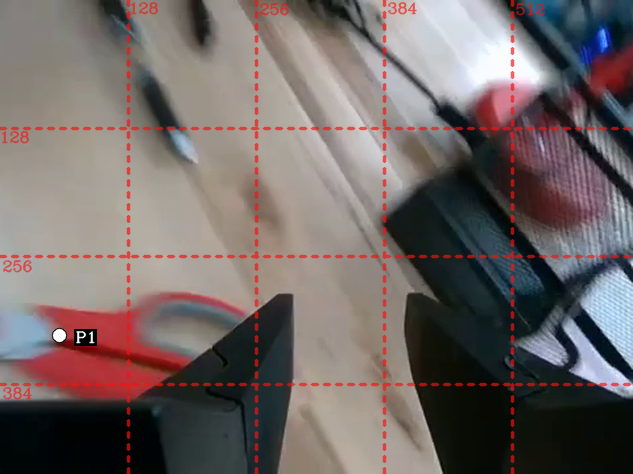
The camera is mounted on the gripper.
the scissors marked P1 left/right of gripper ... Left
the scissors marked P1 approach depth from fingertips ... 1.5 inches
